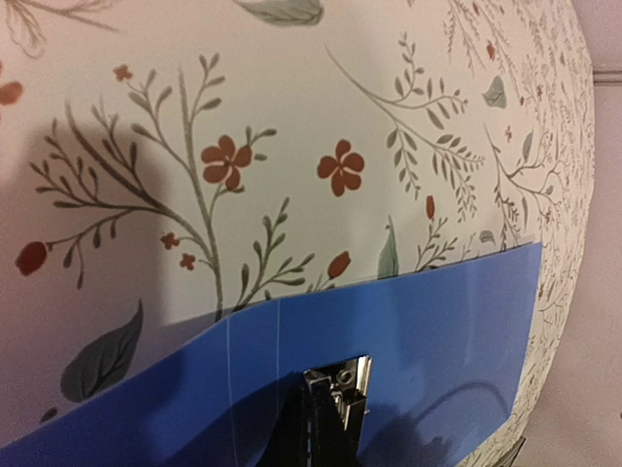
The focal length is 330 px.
Q: Which one is more distant from the lens: the surface at (238,431) or the folder at (437,321)? Answer in JSON.
A: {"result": "folder at (437,321)"}
Q: What is the direct line distance between the folder at (437,321) and the surface at (158,150) in millimeters? Answer in JSON.
A: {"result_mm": 130}
Q: Can you estimate how far the surface at (109,289) is from the surface at (574,135) in millimeters? Answer in JSON.
A: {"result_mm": 444}
